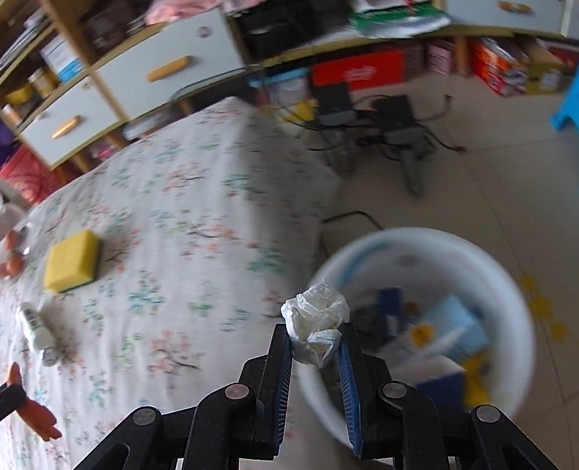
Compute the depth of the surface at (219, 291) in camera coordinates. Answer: 24.7 cm
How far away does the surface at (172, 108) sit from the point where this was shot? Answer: 82.7 cm
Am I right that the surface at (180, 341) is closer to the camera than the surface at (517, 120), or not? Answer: Yes
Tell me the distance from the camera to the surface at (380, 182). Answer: 66.1 cm
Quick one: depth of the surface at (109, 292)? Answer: 28.8 cm
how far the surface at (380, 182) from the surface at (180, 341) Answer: 55.7 cm
